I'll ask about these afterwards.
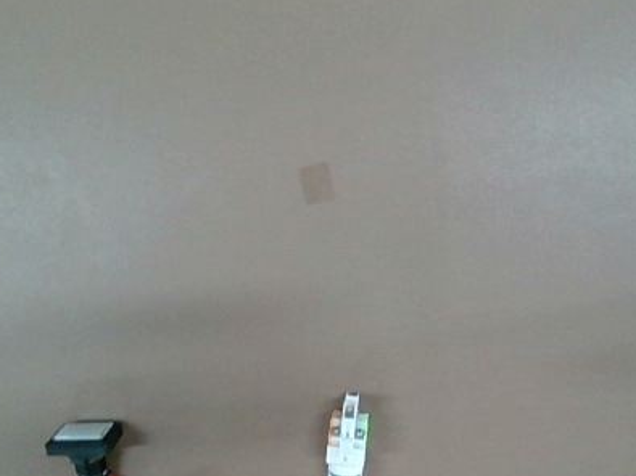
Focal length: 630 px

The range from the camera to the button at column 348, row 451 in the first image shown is 47.0 centimeters.
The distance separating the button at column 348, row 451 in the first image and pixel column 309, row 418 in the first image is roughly 5.0 centimeters.
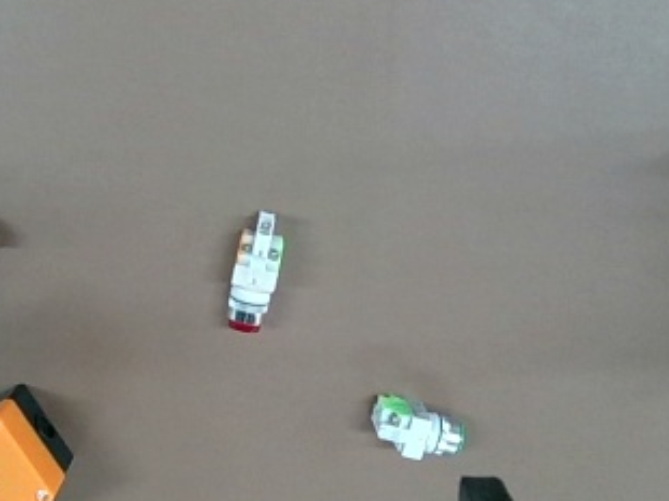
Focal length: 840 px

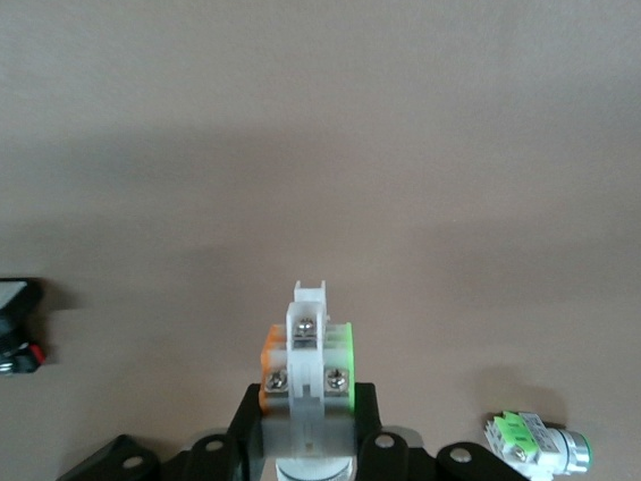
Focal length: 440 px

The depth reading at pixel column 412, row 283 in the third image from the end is 49.3 centimeters.
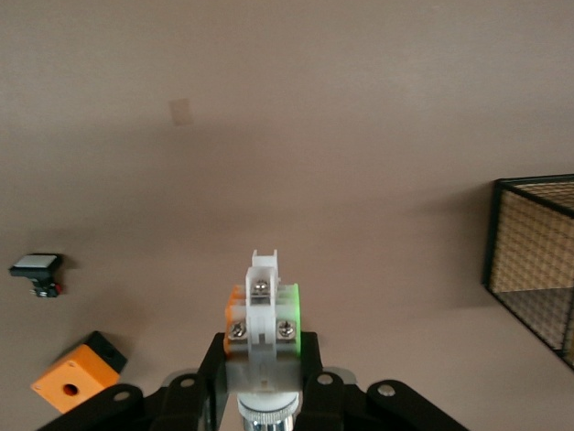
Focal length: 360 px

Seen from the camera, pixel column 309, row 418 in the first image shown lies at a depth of 50.7 centimeters.
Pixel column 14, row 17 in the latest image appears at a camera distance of 38.7 centimeters.
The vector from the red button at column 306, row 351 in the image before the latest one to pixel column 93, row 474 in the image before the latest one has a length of 6.4 centimeters.
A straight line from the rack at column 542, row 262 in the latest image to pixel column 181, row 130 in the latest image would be 47.0 centimeters long.
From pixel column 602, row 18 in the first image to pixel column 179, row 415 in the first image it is 45.8 centimeters.
